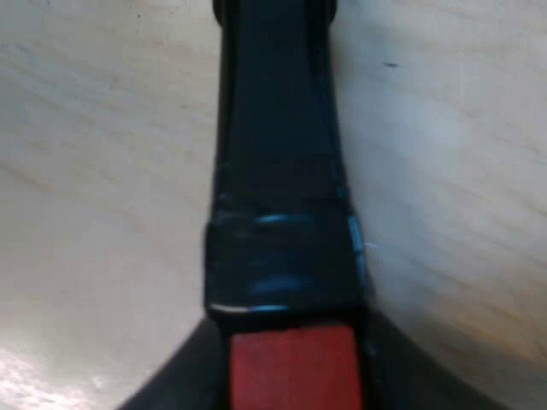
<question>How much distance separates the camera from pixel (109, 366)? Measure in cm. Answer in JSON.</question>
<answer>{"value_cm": 13}</answer>
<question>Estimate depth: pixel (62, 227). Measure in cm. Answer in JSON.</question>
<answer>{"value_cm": 14}</answer>
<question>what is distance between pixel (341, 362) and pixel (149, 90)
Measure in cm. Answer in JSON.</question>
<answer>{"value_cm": 10}</answer>
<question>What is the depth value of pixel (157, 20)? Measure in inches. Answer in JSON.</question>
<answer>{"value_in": 6}</answer>
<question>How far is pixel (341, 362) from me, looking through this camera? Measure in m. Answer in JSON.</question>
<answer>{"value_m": 0.08}</answer>
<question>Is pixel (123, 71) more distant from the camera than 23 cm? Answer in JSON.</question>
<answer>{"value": false}</answer>
